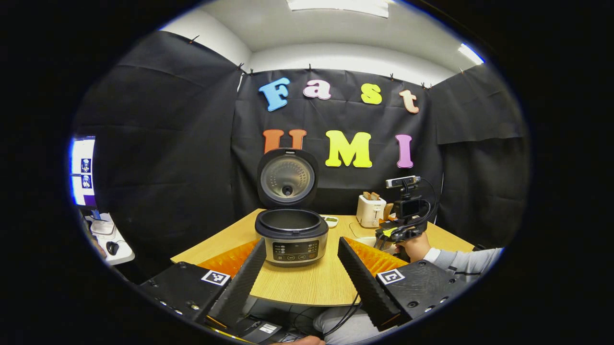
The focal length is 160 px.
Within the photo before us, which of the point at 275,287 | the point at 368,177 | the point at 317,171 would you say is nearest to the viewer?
the point at 275,287

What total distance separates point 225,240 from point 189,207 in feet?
1.45

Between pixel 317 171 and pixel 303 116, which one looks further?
pixel 303 116

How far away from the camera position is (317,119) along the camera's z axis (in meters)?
1.02

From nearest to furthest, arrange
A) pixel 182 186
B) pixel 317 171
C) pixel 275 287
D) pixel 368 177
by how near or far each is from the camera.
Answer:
pixel 275 287 → pixel 317 171 → pixel 182 186 → pixel 368 177

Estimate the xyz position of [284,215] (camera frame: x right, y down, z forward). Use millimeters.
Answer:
(-73, 163, 500)

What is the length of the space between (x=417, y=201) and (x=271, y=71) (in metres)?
1.43

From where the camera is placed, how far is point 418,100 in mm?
889

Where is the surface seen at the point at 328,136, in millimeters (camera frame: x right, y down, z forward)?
(157, -286, 1006)

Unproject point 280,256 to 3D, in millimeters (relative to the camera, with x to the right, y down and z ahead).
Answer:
(-66, 249, 350)

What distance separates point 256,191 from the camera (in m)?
1.05

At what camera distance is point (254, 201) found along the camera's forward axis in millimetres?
1055

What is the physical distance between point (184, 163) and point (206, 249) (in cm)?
58.8

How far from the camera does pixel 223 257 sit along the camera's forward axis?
3.72 inches

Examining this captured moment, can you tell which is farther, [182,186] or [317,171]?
[182,186]

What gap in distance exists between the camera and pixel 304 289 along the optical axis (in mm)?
272

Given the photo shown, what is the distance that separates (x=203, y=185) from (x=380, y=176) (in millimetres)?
1174

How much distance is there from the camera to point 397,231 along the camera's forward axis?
12.68 inches

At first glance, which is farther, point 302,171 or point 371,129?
point 371,129

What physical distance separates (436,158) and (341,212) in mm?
856

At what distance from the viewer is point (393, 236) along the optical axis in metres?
0.32

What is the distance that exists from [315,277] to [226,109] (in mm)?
1198

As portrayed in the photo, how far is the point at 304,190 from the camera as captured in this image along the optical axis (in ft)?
1.82
